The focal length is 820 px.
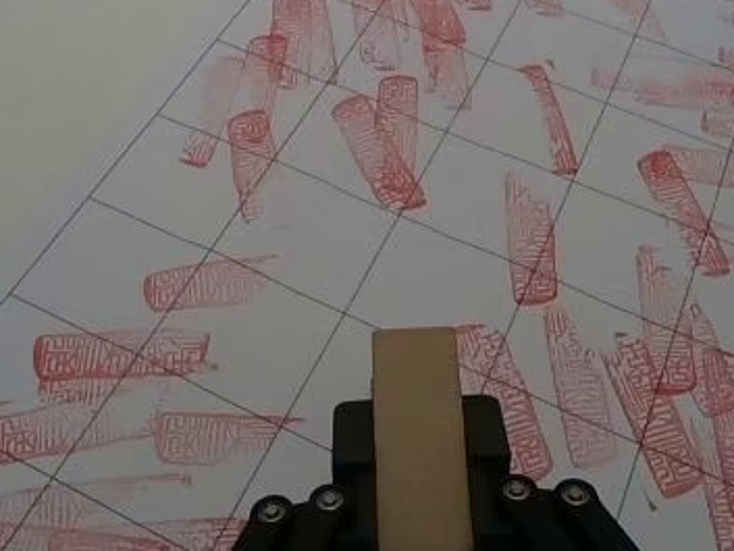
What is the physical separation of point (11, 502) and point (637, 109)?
207 millimetres

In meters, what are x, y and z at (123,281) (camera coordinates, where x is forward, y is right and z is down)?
(0.228, -0.066, 0.001)

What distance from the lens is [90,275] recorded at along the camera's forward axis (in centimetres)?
22.9

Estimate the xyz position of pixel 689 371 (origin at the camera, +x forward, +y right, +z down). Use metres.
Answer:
(0.220, 0.088, 0.026)

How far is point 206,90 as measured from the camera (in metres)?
0.249

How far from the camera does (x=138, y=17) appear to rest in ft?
0.851

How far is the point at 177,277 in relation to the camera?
228mm

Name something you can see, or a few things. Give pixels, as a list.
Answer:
- stamp (418,429)

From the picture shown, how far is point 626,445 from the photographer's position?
214 millimetres

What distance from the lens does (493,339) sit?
0.220m

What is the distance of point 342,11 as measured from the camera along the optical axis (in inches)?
10.25

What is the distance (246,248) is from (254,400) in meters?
0.042

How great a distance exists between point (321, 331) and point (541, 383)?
6.0 centimetres

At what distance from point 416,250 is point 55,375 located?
3.99 inches

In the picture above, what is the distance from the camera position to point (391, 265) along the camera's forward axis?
22.8 cm
